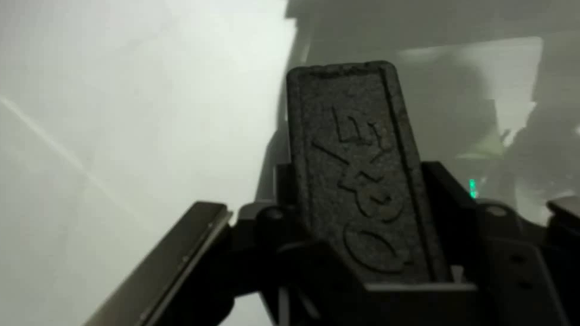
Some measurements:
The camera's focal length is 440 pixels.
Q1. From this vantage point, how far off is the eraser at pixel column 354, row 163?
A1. 15.8 cm

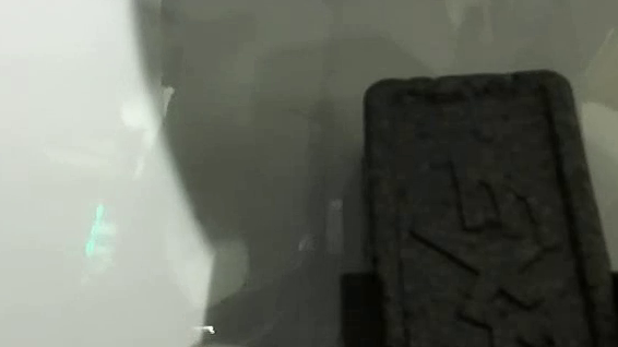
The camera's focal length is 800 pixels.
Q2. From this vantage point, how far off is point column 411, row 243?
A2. 16.0 cm

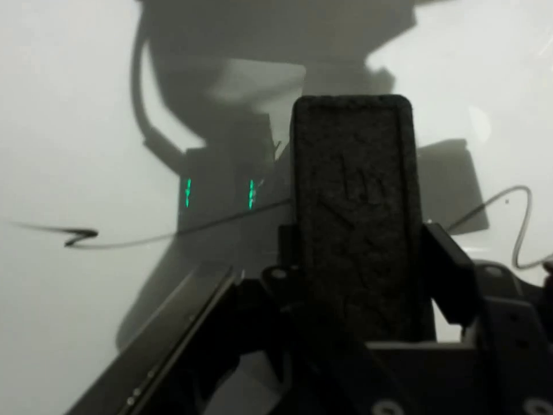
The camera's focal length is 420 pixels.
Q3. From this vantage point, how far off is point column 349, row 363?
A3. 8.0 cm

